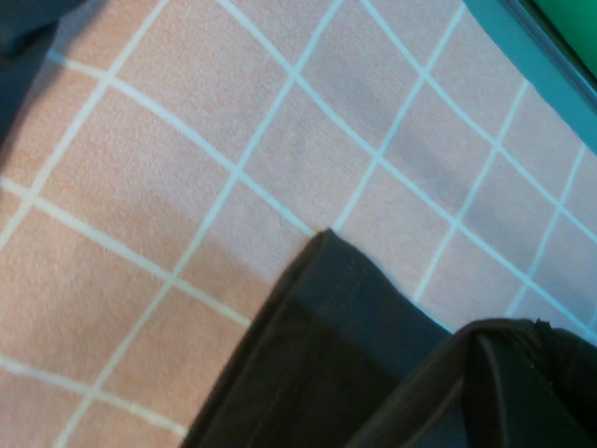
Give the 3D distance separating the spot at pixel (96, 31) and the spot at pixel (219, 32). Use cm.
3.8
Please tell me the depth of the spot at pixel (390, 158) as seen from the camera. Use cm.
21.7
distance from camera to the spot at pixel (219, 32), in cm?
18.4
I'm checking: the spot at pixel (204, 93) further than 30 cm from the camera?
nope
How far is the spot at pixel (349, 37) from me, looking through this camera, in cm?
21.0
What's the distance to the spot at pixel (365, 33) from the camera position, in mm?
213
